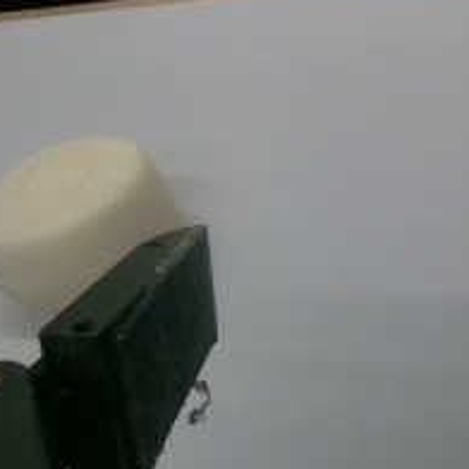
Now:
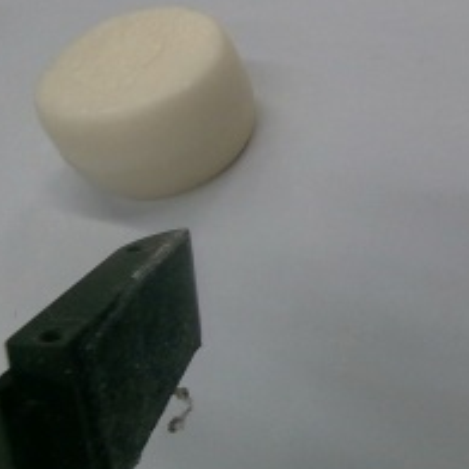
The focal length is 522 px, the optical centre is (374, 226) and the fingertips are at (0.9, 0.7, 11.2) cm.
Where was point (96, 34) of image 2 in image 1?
[25, 166]
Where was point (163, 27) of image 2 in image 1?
[88, 154]
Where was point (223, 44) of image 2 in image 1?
[144, 163]
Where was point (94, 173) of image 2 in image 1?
[21, 293]
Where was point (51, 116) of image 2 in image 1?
out of view
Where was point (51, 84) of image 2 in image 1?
out of view
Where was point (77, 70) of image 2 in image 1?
[5, 200]
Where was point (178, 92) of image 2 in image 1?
[101, 209]
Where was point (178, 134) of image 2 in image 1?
[103, 247]
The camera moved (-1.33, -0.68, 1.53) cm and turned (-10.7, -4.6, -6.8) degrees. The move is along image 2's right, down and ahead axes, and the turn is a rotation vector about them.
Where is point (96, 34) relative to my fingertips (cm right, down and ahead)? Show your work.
In image 1: (25, 166)
Lens distortion: small, but the parallax is too slight for a reliable depth
Depth ≈ 17.2 cm
Right of the camera = (x − centre x) × depth ÷ focal length = (96 − 374) × 17.2 ÷ 522 = -9.2 cm
Down from the camera = (y − centre y) × depth ÷ focal length = (34 − 226) × 17.2 ÷ 522 = -6.3 cm
From the fingertips = (right, down, depth) − fingertips = (-9.2, -6.3, 17.2) − (0.9, 0.7, 11.2) = (-10.1, -7.0, 6.0) cm
Between the fingers? no
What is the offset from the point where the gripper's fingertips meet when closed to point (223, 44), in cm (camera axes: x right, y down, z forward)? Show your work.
In image 1: (144, 163)
Lens distortion: small
Without the rotation = (144, 163) rotated by (10.7, 4.6, 6.8) degrees = (198, 39)
Parallax in x = 198 − 223 = -25 px
Pixels from centre = 198 − 374 = -176 px
Depth = (focal length × move right − pixels from centre × move ahead) ÷ parallax = (522 × (-1.33) − (-176) × 1.53) ÷ (-25) = (-694.26 − (-269.28)) ÷ (-25) = -424.98 ÷ (-25) = 17.0 cm
Right of the camera = (x − centre x) × depth ÷ focal length = (223 − 374) × 17.0 ÷ 522 = -4.9 cm
Down from the camera = (y − centre y) × depth ÷ focal length = (44 − 226) × 17.0 ÷ 522 = -5.9 cm
From the fingertips = (right, down, depth) − fingertips = (-4.9, -5.9, 17.0) − (0.9, 0.7, 11.2) = (-5.8, -6.6, 5.8) cm
Between the fingers? no
